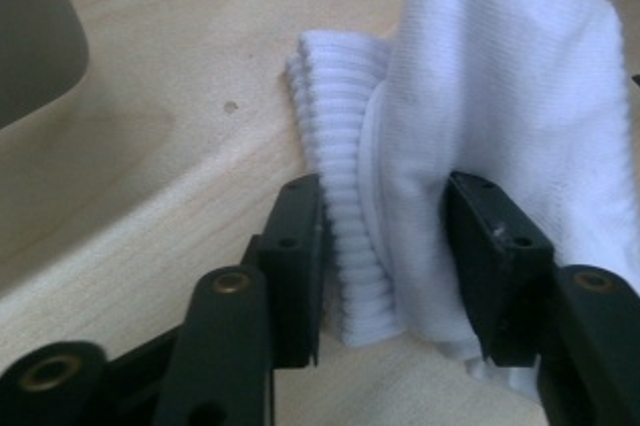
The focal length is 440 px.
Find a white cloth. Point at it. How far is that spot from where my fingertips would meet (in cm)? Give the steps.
Where the fingertips would meet: pixel (382, 213), depth ≈ 11.4 cm
White cloth: pixel (489, 97), depth ≈ 8.7 cm
Forward = object depth - fingertip depth = 8.7 - 11.4 = -2.7 cm
Right of the fingertips ≈ 1.9 cm
Down from the fingertips ≈ -2.5 cm
Distance = √(forward² + right² + down²) = √((-2.7)² + 1.9² + (-2.5)²) = 4.1 cm
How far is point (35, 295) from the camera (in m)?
0.09
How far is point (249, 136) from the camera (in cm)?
11.1
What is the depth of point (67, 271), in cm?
9.6
